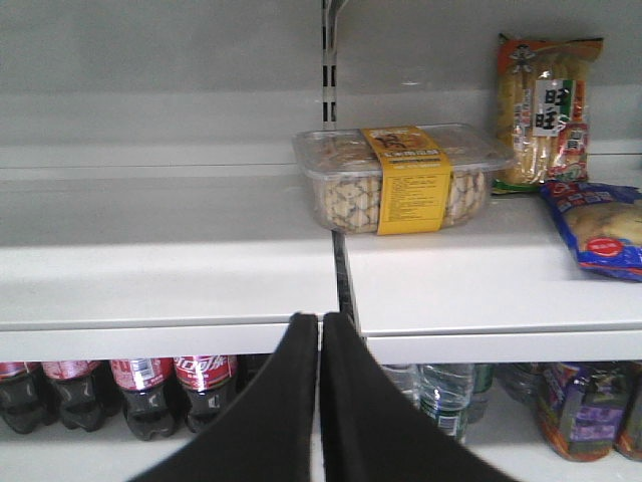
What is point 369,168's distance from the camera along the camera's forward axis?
51.0cm

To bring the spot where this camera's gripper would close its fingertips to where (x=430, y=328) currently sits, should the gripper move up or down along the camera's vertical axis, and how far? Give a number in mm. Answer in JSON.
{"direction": "down", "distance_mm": 53}

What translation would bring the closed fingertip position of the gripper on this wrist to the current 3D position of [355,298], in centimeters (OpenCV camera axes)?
(3.1, 3.3, 29.7)

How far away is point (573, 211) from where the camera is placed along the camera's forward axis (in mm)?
540

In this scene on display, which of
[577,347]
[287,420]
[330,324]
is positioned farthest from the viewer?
[577,347]

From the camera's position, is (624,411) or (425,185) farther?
(624,411)

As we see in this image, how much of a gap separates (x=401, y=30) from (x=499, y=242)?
1.001ft

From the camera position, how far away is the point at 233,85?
67.9cm

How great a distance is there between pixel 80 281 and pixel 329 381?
1.489ft

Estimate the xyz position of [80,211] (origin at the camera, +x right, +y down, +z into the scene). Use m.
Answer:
(-0.296, -0.016, 0.623)

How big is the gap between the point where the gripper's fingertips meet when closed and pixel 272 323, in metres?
0.33

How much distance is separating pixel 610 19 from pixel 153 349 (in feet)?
2.22

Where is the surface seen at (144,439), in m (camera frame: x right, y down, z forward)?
(-0.232, 0.289, 0.670)

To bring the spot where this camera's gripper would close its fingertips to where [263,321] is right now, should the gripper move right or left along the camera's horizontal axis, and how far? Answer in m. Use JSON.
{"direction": "left", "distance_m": 0.049}

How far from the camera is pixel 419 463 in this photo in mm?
62

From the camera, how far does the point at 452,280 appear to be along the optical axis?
43.6cm

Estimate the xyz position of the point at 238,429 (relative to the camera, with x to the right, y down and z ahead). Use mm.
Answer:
(-11, 29, 70)

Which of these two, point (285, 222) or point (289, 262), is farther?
point (285, 222)

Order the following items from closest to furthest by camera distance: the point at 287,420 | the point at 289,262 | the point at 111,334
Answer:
the point at 287,420
the point at 111,334
the point at 289,262

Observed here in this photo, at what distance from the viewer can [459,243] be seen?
537mm

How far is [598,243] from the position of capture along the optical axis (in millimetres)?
472

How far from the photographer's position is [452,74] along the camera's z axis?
0.67 m

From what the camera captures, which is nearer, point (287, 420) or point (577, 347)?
point (287, 420)

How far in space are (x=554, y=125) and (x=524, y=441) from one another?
1.335 feet

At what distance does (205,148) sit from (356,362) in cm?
66.4

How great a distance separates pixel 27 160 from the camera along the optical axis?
2.386 feet

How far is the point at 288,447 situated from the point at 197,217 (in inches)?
22.00
